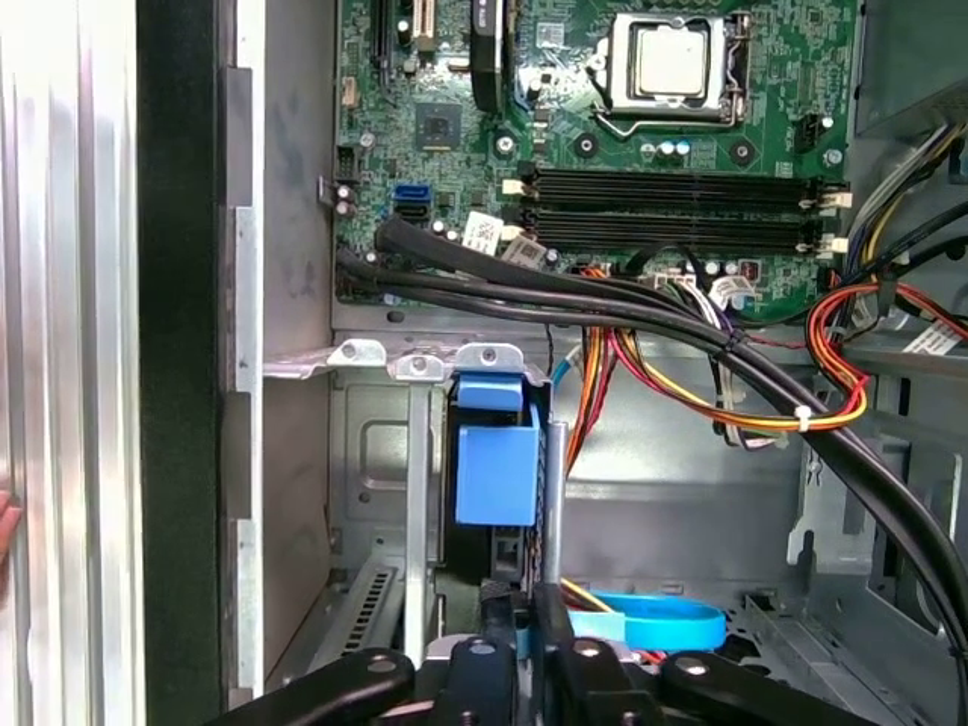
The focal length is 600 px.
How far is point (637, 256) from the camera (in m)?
0.27
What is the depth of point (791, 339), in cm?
29.4
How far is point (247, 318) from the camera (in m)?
0.14
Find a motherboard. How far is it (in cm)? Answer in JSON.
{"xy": [552, 135], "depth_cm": 28.5}
